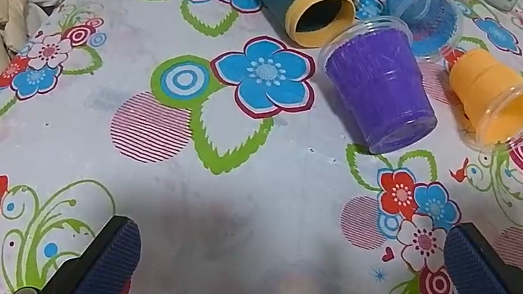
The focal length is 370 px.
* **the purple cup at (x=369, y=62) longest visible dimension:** 93 millimetres
